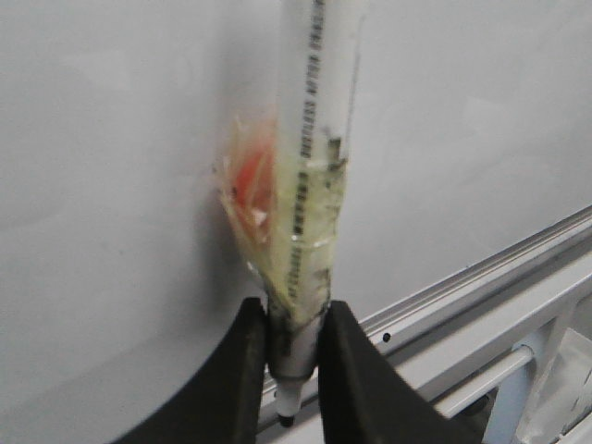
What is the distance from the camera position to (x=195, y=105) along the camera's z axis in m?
0.099

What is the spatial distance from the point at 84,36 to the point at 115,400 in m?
0.097

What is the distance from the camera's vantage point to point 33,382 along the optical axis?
11.2cm

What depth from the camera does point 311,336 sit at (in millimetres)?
107

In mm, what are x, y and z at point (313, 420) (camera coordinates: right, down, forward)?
(7, 91, 192)

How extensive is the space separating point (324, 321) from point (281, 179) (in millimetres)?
33

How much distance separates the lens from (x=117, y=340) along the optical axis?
0.118 meters

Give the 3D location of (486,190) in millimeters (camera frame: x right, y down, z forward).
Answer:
(73, -5, 177)

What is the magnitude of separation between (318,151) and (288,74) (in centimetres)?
1.5

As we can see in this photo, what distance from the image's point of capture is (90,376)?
0.120 m

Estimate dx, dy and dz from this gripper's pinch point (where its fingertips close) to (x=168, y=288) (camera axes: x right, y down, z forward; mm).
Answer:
(-33, -11, 2)

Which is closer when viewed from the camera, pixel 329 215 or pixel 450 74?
pixel 329 215

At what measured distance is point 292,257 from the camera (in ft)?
0.325

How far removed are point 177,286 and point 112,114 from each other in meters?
0.049

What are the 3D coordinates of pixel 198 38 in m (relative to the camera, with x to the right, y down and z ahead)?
(-0.020, -0.033, 0.092)

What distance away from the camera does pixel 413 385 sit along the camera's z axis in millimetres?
215

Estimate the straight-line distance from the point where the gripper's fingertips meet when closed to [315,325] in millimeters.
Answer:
12

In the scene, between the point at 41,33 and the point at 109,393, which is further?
the point at 109,393

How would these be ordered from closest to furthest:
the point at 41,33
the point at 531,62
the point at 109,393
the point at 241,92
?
the point at 41,33 → the point at 241,92 → the point at 109,393 → the point at 531,62

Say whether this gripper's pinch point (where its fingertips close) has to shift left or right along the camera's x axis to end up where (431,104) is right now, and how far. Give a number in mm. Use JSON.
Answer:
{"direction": "right", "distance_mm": 41}

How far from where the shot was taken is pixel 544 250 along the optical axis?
0.722 feet

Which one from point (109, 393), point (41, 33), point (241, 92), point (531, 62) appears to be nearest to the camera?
point (41, 33)

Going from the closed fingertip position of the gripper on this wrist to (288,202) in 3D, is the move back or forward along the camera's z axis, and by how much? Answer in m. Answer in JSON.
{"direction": "back", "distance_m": 0.022}

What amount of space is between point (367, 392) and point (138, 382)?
8.1cm

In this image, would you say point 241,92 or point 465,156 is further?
point 465,156

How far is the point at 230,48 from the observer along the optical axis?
97mm
